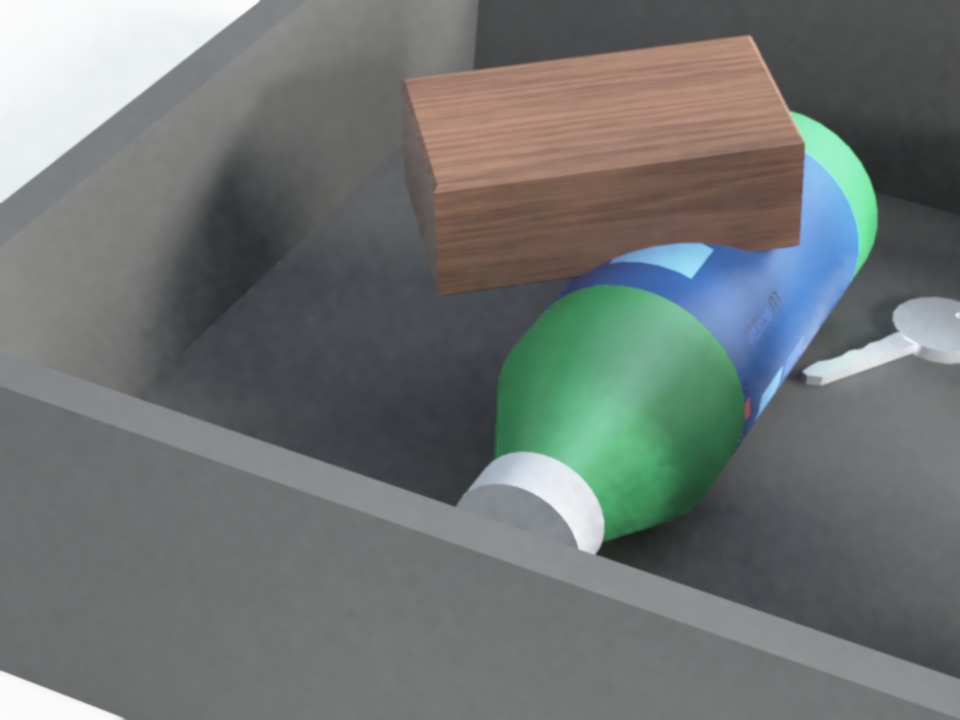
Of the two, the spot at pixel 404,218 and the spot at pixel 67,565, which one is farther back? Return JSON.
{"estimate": "spot at pixel 404,218"}

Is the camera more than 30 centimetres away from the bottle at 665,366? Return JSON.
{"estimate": true}

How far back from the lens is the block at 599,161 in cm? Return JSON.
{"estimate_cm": 59.5}

